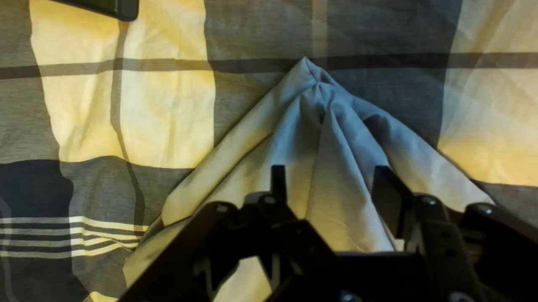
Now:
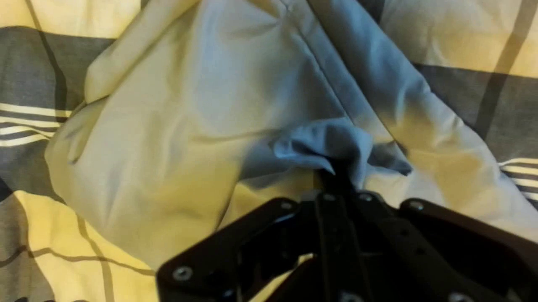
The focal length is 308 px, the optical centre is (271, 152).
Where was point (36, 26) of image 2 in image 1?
[124, 157]
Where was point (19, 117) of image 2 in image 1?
[103, 231]
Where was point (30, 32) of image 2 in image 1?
[118, 161]
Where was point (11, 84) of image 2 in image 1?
[98, 202]
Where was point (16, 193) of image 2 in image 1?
[91, 294]
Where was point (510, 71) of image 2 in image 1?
out of view
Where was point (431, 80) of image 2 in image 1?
[498, 197]
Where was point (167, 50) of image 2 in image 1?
[239, 184]
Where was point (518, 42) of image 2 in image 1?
out of view
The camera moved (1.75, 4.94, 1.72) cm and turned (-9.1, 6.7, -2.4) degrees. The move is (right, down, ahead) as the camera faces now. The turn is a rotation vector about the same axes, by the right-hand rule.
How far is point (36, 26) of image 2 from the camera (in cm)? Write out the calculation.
Same point in image 1: (124, 157)
Lens distortion: small
Corrected for the turn = (124, 157) rotated by (9.1, -6.7, 2.4) degrees = (76, 99)
Shift in y = 99 - 26 = 73 px
Pixels from centre = 99 - 152 = -53 px
Depth = (focal length * move down - pixels from centre * move ahead) / shift = (308 * 4.94 - (-53) * 1.72) / 73 = (1521.52 - (-91.16)) / 73 = 1612.68 / 73 = 22.1 cm
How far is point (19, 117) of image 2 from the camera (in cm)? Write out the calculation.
Same point in image 1: (103, 231)
Lens distortion: small
Corrected for the turn = (103, 231) rotated by (9.1, -6.7, 2.4) degrees = (56, 176)
Shift in y = 176 - 117 = 59 px
Pixels from centre = 176 - 152 = 24 px
Depth = (focal length * move down - pixels from centre * move ahead) / shift = (308 * 4.94 - 24 * 1.72) / 59 = (1521.52 - 41.28) / 59 = 1480.24 / 59 = 25.1 cm
